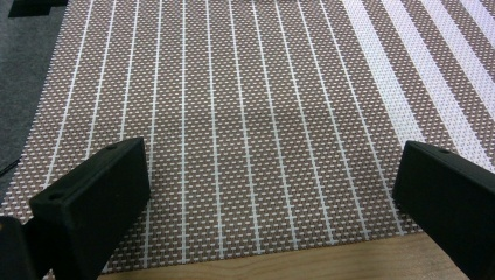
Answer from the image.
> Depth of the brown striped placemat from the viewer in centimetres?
10.8 centimeters
